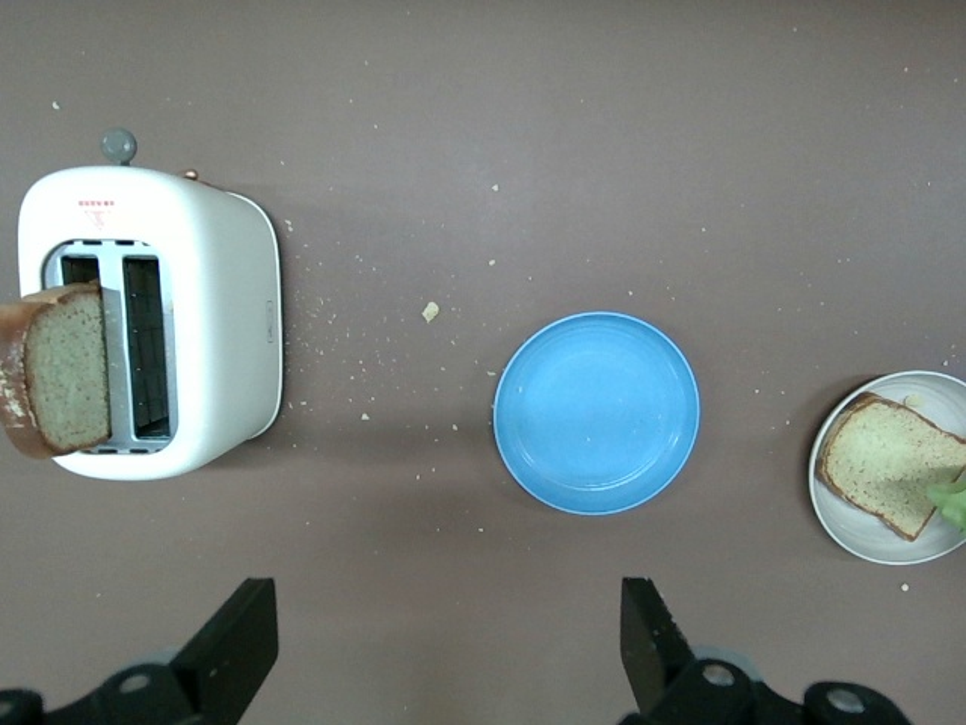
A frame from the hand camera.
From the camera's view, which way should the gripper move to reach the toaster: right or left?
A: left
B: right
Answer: A
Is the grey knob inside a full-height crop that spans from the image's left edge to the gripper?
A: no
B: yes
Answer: B
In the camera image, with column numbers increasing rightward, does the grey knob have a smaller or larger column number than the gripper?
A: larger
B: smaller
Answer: B
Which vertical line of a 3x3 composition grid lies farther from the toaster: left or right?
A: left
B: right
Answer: B
